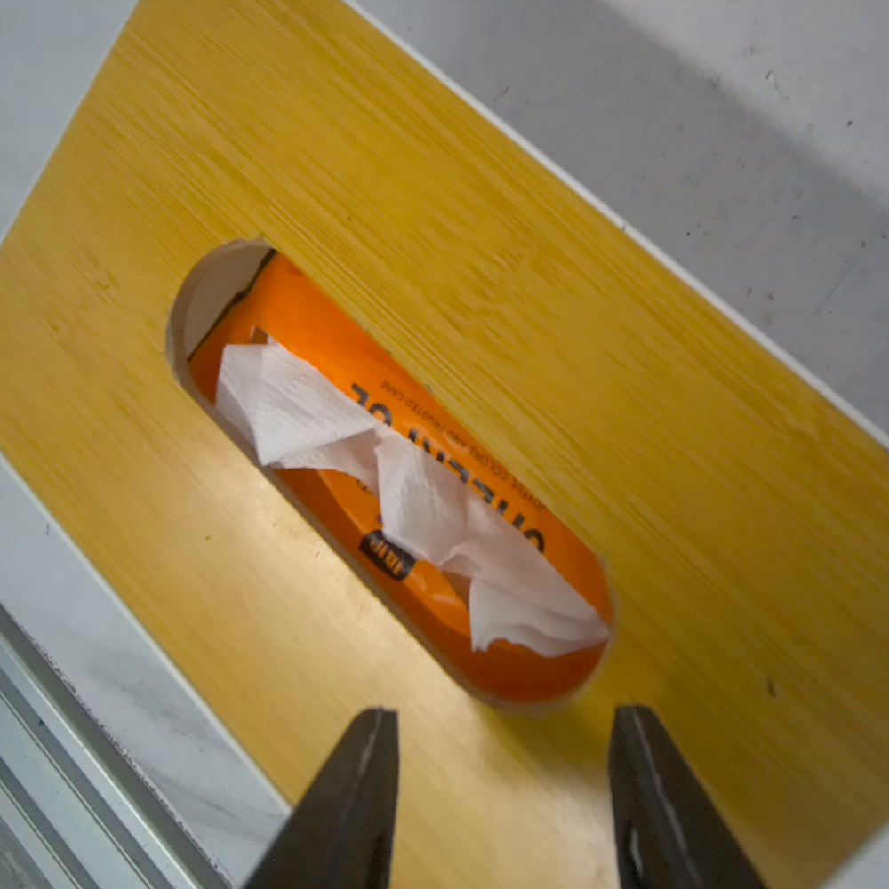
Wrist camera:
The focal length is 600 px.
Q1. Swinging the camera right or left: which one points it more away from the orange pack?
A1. right

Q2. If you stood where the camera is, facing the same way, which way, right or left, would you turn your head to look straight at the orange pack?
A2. left

